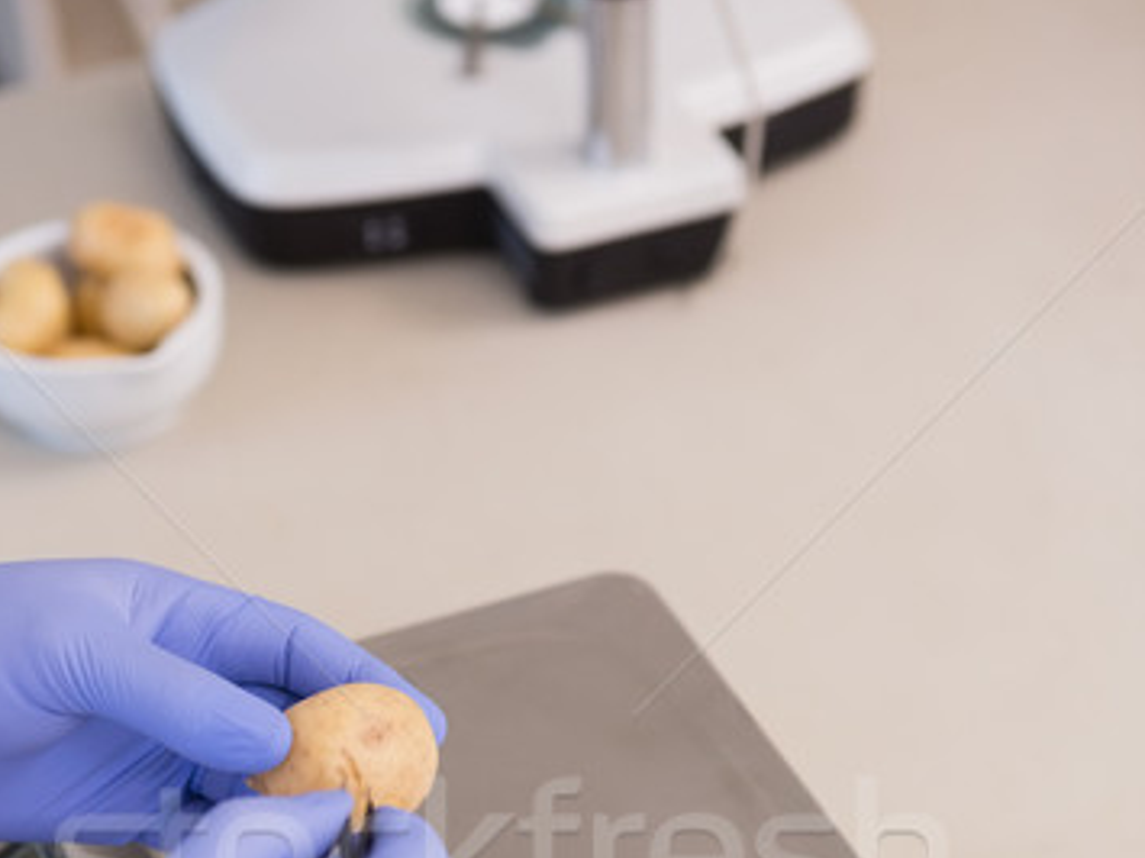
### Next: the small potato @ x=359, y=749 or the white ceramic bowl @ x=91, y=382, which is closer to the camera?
The small potato.

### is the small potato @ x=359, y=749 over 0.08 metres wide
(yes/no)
No.

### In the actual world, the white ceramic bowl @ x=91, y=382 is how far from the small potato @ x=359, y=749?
About 36.3 centimetres.

